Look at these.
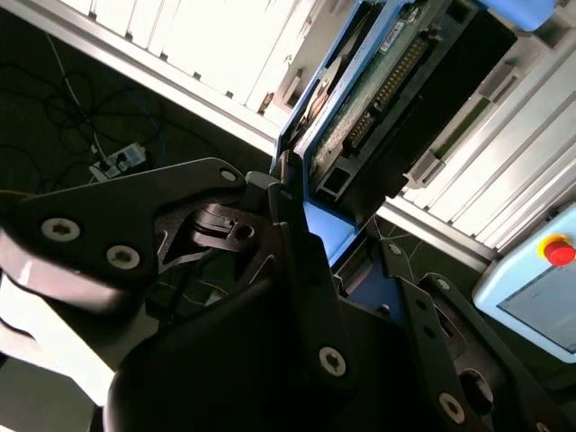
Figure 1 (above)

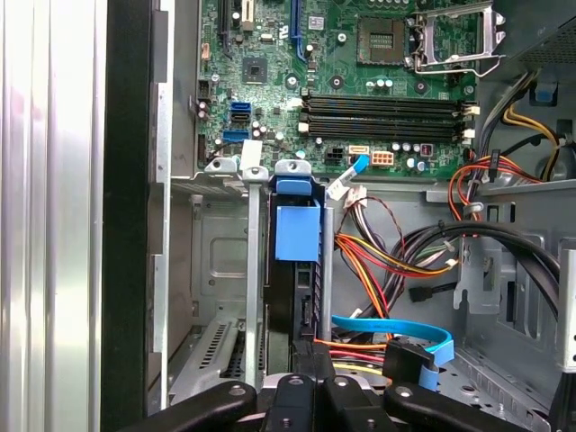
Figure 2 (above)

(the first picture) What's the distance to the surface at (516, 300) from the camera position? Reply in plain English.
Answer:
It's 471 mm away.
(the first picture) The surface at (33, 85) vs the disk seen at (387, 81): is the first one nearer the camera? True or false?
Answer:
false
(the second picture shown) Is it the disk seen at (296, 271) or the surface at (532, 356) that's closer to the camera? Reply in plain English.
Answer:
The disk seen at (296, 271) is in front.
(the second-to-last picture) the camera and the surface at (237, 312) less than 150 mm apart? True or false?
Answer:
true
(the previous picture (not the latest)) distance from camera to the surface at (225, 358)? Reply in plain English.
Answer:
65 mm, roughly.
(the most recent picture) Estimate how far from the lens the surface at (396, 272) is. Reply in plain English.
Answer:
256 mm or so.
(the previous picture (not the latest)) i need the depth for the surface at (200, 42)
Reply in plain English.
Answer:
It's roughly 370 mm from the lens.
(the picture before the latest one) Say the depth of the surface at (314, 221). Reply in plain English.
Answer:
Depth: 137 mm.
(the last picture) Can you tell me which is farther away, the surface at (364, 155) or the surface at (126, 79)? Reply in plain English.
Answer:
The surface at (364, 155) is further away.
